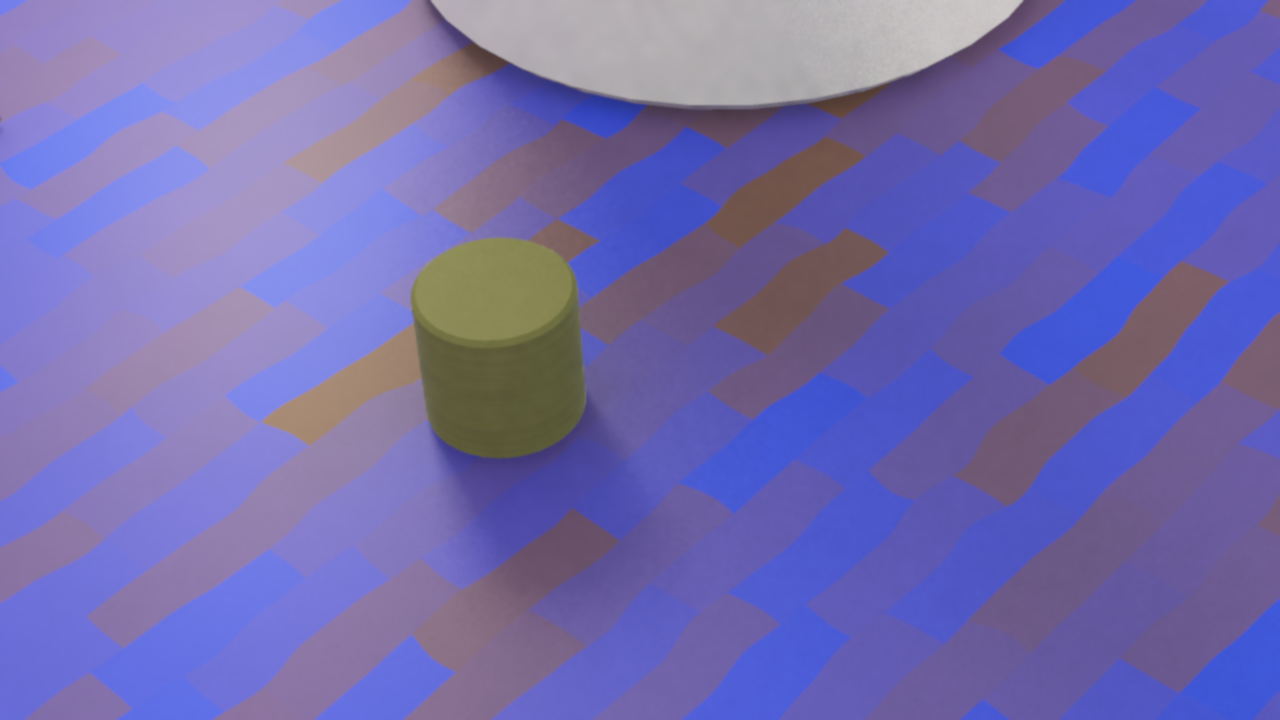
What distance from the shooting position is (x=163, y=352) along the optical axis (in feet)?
1.353

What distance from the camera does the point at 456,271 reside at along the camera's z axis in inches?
15.11

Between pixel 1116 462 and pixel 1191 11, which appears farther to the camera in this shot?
pixel 1191 11

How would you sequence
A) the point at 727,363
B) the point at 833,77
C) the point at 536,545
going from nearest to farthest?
1. the point at 536,545
2. the point at 727,363
3. the point at 833,77

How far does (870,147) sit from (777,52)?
2.6 cm

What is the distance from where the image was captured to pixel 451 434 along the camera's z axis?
1.273 ft

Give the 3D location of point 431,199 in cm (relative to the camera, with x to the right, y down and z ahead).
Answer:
(-4.0, -3.1, 44.2)

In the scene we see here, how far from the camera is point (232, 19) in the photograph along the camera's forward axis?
1.610ft

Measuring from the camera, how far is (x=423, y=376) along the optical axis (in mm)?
387

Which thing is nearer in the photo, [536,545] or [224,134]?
[536,545]

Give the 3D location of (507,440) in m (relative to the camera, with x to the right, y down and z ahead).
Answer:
(-0.022, 0.014, 0.385)

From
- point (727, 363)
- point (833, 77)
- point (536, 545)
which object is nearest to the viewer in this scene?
point (536, 545)

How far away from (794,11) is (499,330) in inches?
4.18

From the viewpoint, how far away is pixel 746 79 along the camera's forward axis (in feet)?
1.475

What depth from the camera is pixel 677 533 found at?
14.75 inches

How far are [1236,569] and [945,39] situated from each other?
14.1cm

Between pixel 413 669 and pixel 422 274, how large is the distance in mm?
69

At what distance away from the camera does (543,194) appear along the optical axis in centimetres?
44.2

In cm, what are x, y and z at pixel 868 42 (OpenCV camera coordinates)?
(4.5, -6.3, 44.9)

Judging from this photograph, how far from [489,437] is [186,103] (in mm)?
126

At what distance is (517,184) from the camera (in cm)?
44.4

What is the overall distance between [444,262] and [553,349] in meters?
0.026
